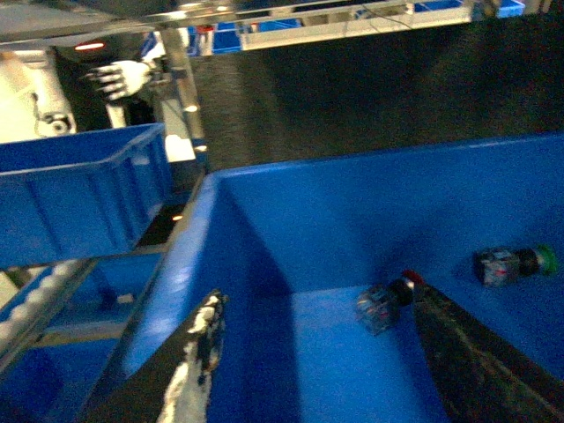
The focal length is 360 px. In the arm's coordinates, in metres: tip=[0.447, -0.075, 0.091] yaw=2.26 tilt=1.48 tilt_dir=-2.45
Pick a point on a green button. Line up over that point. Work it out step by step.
Green button: at (515, 263)
Spot straight below the gripper: below the image
Gap right in the image ≈ 0.227 m
Gap up in the image ≈ 0.222 m
Image right, in the arm's axes = (cos(yaw), sin(yaw)) = (cos(2.26), sin(2.26)) = (-0.636, 0.772)
Image up, in the arm's axes = (-sin(yaw), cos(yaw)) = (-0.772, -0.636)
Move = gap right × image right + gap up × image up = 0.227 × (-0.636, 0.772) + 0.222 × (-0.772, -0.636) = (-0.316, 0.034) m
Target = tip + move = (0.447, -0.075) + (-0.316, 0.034) = (0.131, -0.041) m
Distance to move = √((-0.316)² + 0.034²) = 0.318 m
Lined up already (within 0.02 m)? 0.318 ≥ 0.02, so no
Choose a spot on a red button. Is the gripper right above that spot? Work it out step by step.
Red button: at (388, 304)
Spot straight below the gripper: below the image
Gap right in the image ≈ 0.074 m
Gap up in the image ≈ 0.175 m
Image right, in the arm's axes = (cos(yaw), sin(yaw)) = (cos(2.26), sin(2.26)) = (-0.636, 0.772)
Image up, in the arm's axes = (-sin(yaw), cos(yaw)) = (-0.772, -0.636)
Move = gap right × image right + gap up × image up = 0.074 × (-0.636, 0.772) + 0.175 × (-0.772, -0.636) = (-0.182, -0.054) m
Target = tip + move = (0.447, -0.075) + (-0.182, -0.054) = (0.265, -0.129) m
Distance to move = √((-0.182)² + (-0.054)²) = 0.190 m
Lined up (within 0.02 m)? 0.190 ≥ 0.02, so no
